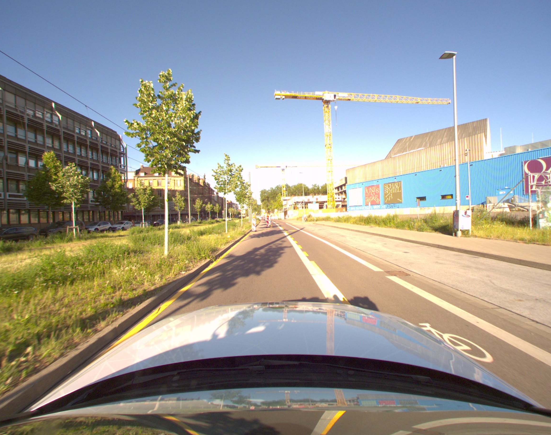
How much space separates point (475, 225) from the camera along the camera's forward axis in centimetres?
1231

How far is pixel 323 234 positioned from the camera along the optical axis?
17.4 meters

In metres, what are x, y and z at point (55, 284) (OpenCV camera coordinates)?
(-4.41, 1.32, 4.66)

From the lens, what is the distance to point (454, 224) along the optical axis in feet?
36.7

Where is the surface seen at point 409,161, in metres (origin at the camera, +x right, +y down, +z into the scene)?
(37.83, -15.64, 64.68)

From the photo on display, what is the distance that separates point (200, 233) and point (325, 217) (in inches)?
1028

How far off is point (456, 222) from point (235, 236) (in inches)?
477

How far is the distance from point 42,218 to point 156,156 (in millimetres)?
49552

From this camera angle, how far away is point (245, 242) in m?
12.8

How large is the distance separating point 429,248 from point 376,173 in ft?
238

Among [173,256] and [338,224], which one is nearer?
[173,256]

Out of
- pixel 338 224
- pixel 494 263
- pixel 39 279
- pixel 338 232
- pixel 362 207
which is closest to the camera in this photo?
pixel 39 279

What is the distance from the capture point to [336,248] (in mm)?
10236

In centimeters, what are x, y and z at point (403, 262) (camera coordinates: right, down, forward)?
(394, 139, 714)

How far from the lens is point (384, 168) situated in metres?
72.3

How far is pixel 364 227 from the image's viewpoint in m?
19.5

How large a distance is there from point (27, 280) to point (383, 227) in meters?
19.3

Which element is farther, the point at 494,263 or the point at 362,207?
the point at 362,207

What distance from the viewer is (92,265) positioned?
18.6ft

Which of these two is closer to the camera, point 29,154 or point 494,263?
point 494,263

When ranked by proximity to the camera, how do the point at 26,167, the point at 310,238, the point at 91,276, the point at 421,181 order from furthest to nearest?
the point at 421,181 > the point at 26,167 > the point at 310,238 > the point at 91,276

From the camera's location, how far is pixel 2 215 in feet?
101

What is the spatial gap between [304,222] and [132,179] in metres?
67.2
